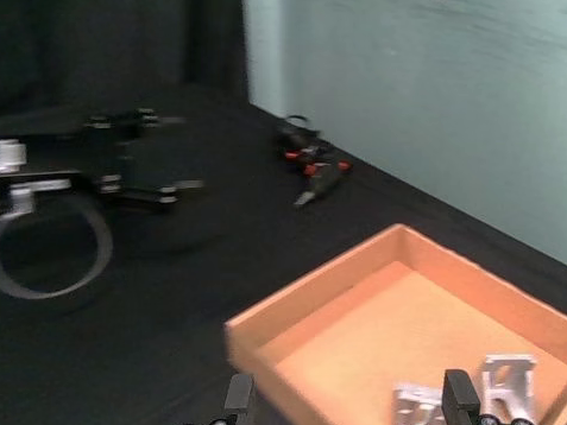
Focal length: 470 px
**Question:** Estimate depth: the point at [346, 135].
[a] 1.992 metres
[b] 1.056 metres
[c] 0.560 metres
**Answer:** b

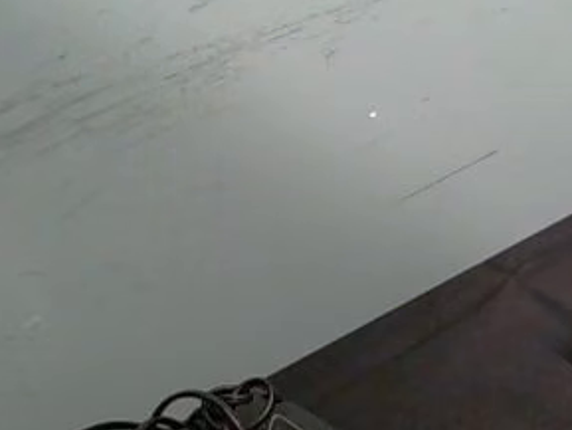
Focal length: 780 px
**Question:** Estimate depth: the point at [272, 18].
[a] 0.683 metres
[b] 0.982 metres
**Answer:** a

